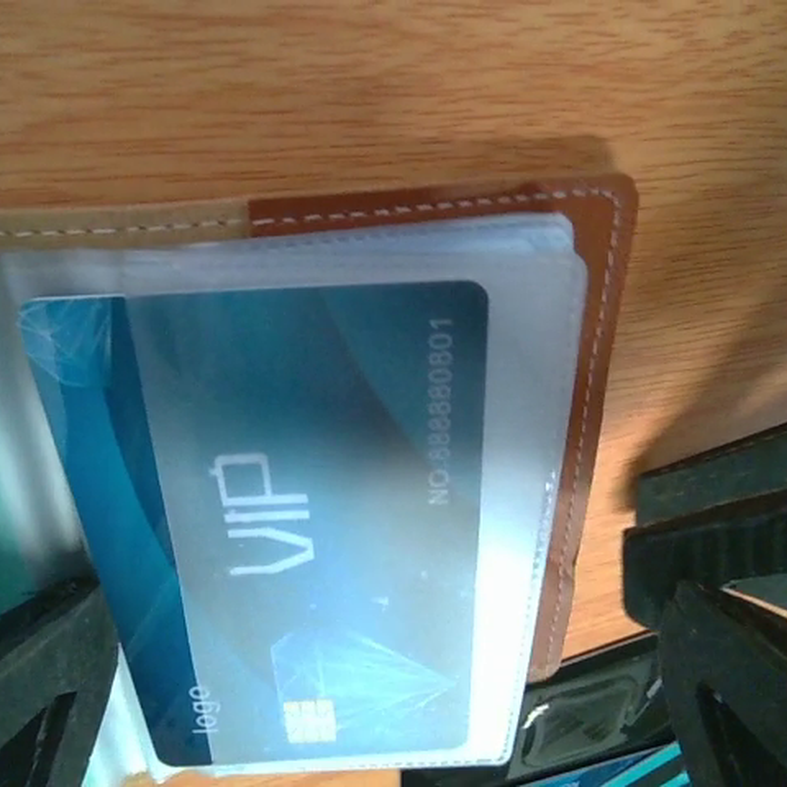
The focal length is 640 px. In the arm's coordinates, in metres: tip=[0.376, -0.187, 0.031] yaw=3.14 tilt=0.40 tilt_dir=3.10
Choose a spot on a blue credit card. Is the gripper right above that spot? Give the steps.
Blue credit card: pixel (269, 450)
Going straight down, the gripper lands at: (382, 605)
Offset right in the picture ≈ -0.014 m
Offset up in the picture ≈ 0.028 m
Picture right, in the arm's axes = (cos(yaw), sin(yaw)) = (cos(3.14), sin(3.14)) = (-1.000, 0.002)
Picture up, in the arm's axes = (-sin(yaw), cos(yaw)) = (-0.002, -1.000)
Move = offset right × picture right + offset up × picture up = -0.014 × (-1.000, 0.002) + 0.028 × (-0.002, -1.000) = (0.014, -0.028) m
New position = tip + move = (0.376, -0.187) + (0.014, -0.028) = (0.390, -0.215) m
Length of the move = √(0.014² + (-0.028)²) = 0.031 m
Lined up (within 0.02 m)? 0.031 ≥ 0.02, so no
